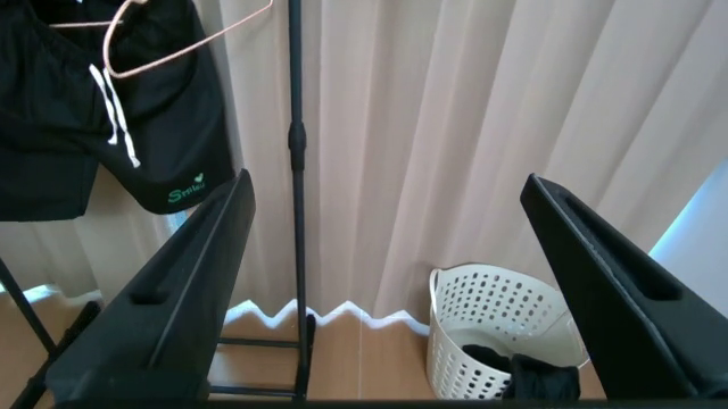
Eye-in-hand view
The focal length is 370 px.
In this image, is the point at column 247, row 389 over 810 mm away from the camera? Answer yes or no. yes
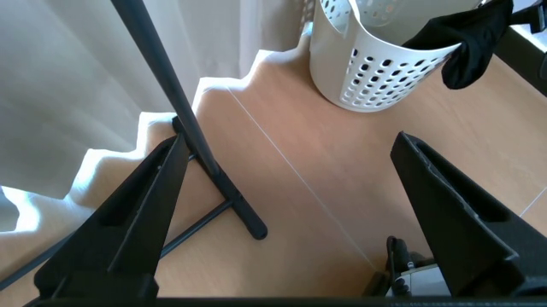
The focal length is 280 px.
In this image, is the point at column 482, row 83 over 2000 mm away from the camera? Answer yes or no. no
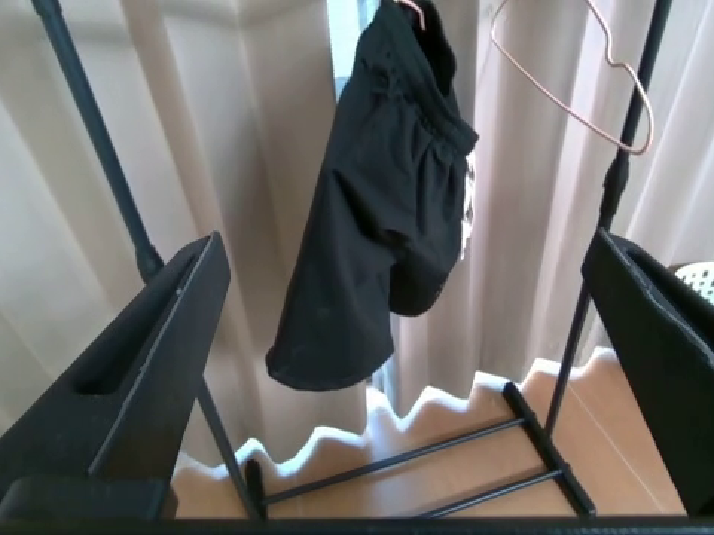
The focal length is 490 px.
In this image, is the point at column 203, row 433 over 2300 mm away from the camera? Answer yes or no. no
